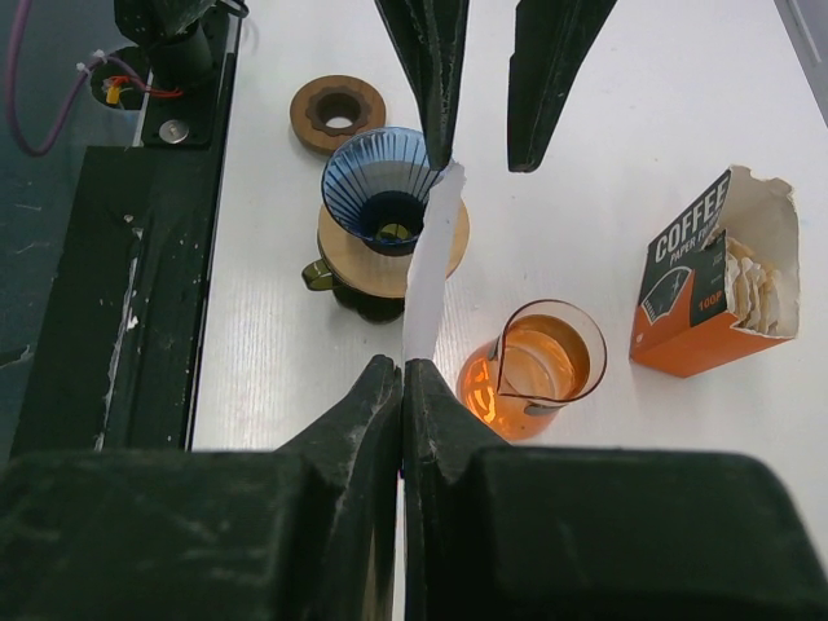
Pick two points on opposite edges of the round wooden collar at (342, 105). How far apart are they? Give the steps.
True size: about 9.8 cm
Edge pixels: (295, 131), (374, 89)
Size in pixels = sqrt((374 - 295)^2 + (131 - 89)^2) = 89 px
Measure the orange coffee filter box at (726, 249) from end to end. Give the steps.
True size: about 16.6 cm
Edge pixels: (710, 367), (738, 165)
Size in pixels = sqrt((738 - 710)^2 + (367 - 165)^2) = 204 px
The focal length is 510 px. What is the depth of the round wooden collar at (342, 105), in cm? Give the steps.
Distance from the camera = focal length * true size / size in pixels = 510 * 9.8 / 89 = 56.2 cm
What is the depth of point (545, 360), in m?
0.392
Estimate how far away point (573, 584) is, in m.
0.028
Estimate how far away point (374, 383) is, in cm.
11.8
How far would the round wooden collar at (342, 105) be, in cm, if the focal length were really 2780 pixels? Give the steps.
Distance from the camera = focal length * true size / size in pixels = 2780 * 9.8 / 89 = 306.1 cm
